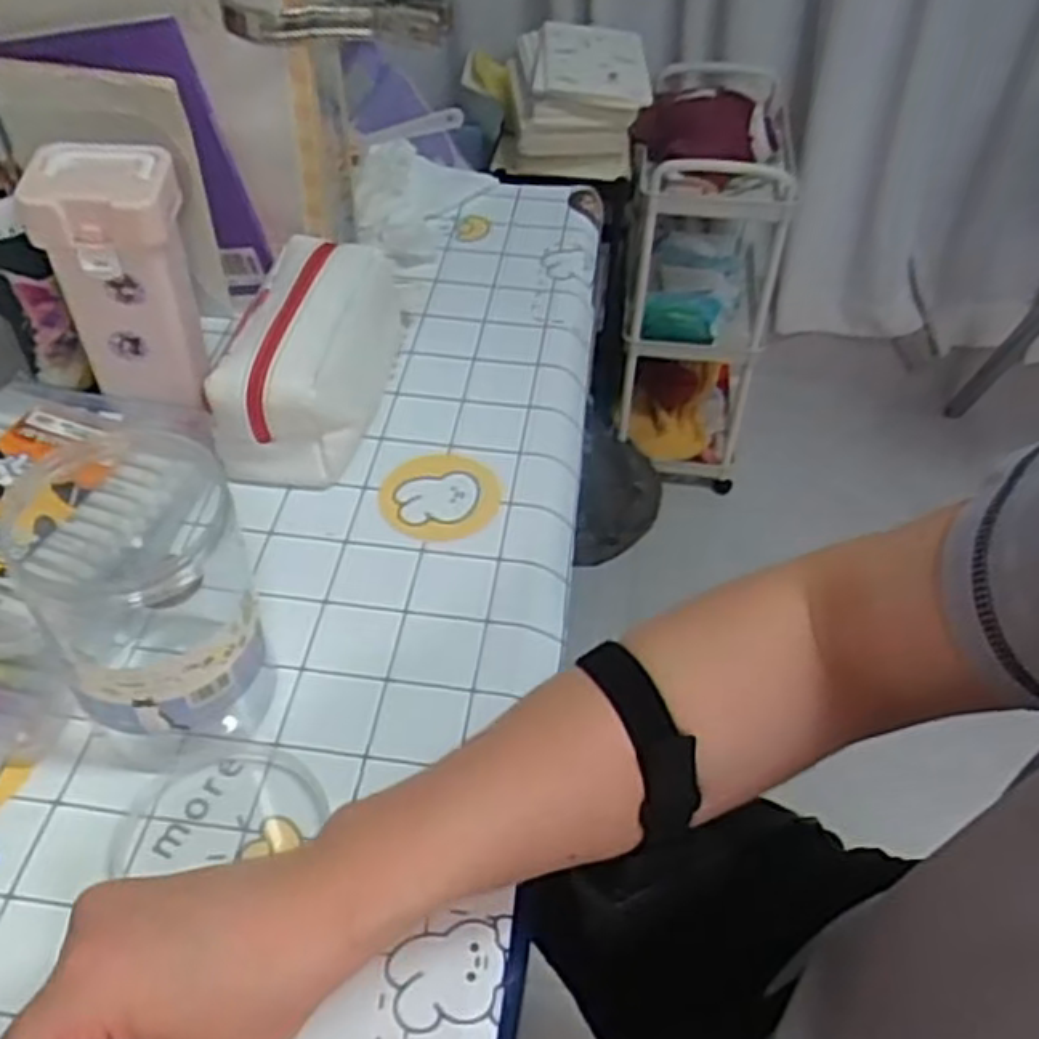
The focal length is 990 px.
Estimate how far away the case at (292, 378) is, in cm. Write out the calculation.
Edges: (370, 246), (236, 482)
Actual size ≈ 18.9 cm
Size in the image = √((370 − 236)² + (482 − 246)²) = 271 px
Distance = focal length × actual size ÷ size in the image = 990 × 18.9 ÷ 271 = 69.0 cm
